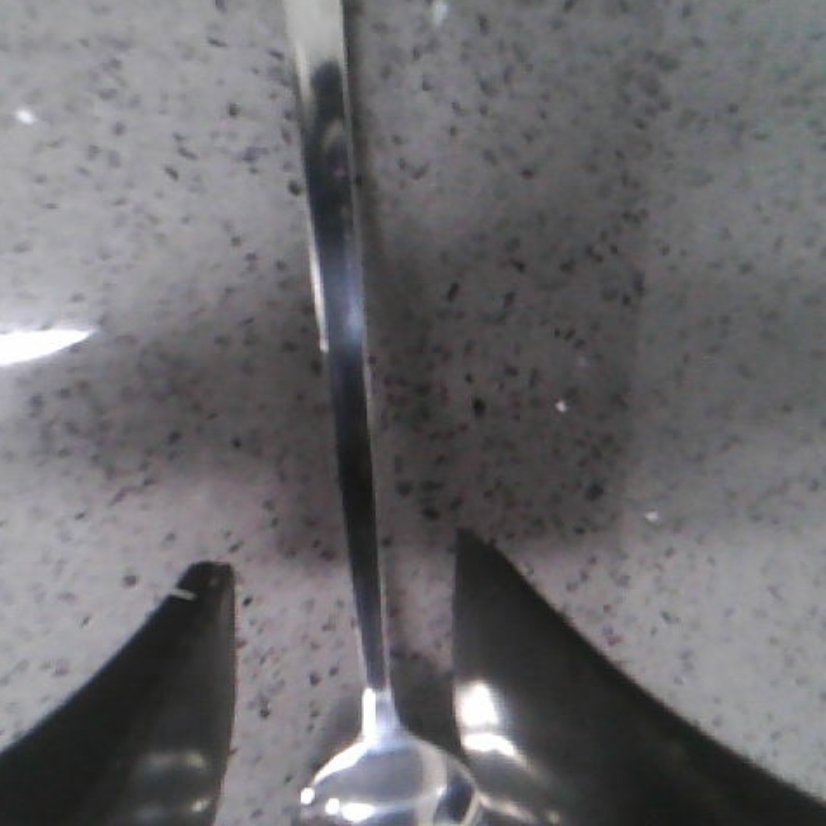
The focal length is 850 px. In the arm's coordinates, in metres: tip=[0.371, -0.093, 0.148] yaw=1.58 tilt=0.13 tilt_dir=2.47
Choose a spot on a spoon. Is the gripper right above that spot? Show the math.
Spoon: at (392, 781)
Going straight down, the gripper lands at: (335, 520)
Error right in the image ≈ 0.009 m
Error up in the image ≈ -0.055 m
Image right, in the arm's axes = (cos(yaw), sin(yaw)) = (cos(1.58), sin(1.58)) = (-0.009, 1.000)
Image up, in the arm's axes = (-sin(yaw), cos(yaw)) = (-1.000, -0.009)
Move = error right × image right + error up × image up = 0.009 × (-0.009, 1.000) + (-0.055) × (-1.000, -0.009) = (0.055, 0.009) m
New position = tip + move = (0.371, -0.093) + (0.055, 0.009) = (0.426, -0.084) m
Length of the move = √(0.055² + 0.009²) = 0.056 m
Lined up (within 0.02 m)? 0.056 ≥ 0.02, so no
